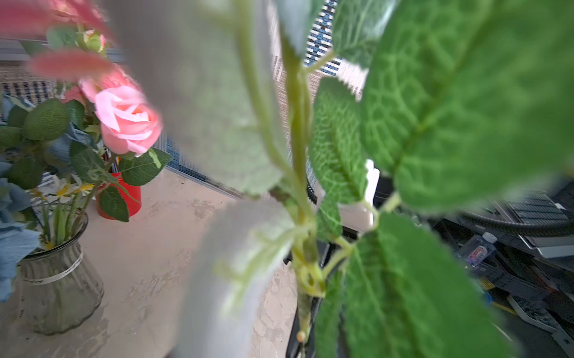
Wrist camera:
> Operator check: the vase located at (x=58, y=288) left or right of TCP?
Left.
> How far forward along the gripper's pointing direction does the vase located at (x=58, y=288) sit relative to the gripper's fingertips?
14.7 cm.
> In the wrist-mounted camera's picture, how far above or below the tool's aim does the vase located at (x=58, y=288) appear?
Down: 21.4 cm.
